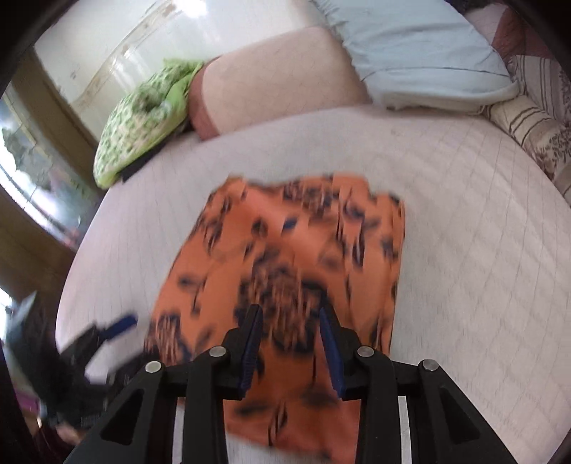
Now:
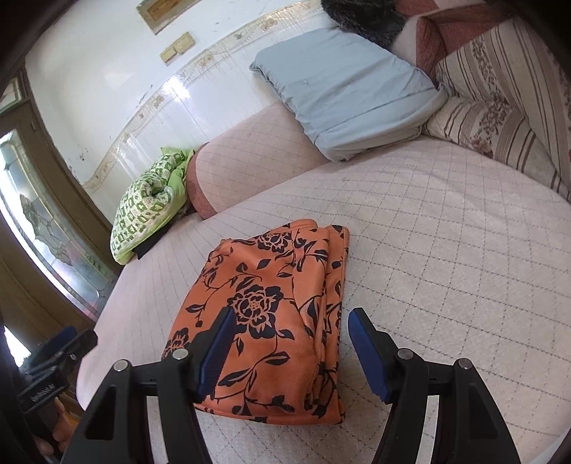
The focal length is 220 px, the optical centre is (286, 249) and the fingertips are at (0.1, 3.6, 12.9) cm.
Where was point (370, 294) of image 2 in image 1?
[425, 305]
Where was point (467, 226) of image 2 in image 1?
[526, 251]
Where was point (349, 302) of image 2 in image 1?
[401, 311]
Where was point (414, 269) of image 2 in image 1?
[474, 287]
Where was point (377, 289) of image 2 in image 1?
[433, 300]
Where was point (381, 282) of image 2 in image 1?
[439, 292]
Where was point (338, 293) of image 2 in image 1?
[394, 297]
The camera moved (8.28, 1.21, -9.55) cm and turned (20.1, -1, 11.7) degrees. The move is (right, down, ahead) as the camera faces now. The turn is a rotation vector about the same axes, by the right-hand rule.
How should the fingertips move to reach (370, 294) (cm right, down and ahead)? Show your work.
In image 1: (425, 305)
Lens distortion: too large to triangulate
Depth by eye ≈ 23.2 cm
Right of the camera ≈ 9.5 cm
Down from the camera ≈ 5.1 cm
From the fingertips = (right, down, depth) - fingertips = (9.5, 5.1, 23.2) - (0.1, 3.6, 12.9) = (9.4, 1.5, 10.3) cm
Between the fingers? no
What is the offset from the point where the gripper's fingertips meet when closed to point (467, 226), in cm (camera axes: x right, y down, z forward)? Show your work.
In image 1: (526, 251)
Lens distortion: too large to triangulate
Depth by eye ≈ 21.6 cm
Right of the camera ≈ 24.0 cm
Down from the camera ≈ -3.0 cm
From the fingertips = (right, down, depth) - fingertips = (24.0, -3.0, 21.6) - (0.1, 3.6, 12.9) = (23.9, -6.6, 8.7) cm
Between the fingers? no
